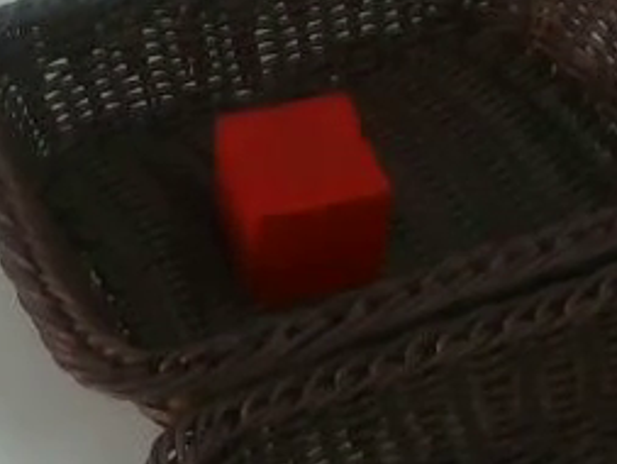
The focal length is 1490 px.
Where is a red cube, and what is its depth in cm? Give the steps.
Pixel: (298, 174)
Opposite edges: (222, 219), (385, 178)
Size in the image = sqrt((385 - 222)**2 + (219 - 178)**2) = 168 px
Physical size ~ 5.9 cm
Depth = focal length * physical size / size in the image = 1490 * 5.9 / 168 = 52.3 cm
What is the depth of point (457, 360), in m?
0.476
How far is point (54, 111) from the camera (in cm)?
58.4
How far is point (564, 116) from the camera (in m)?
0.604
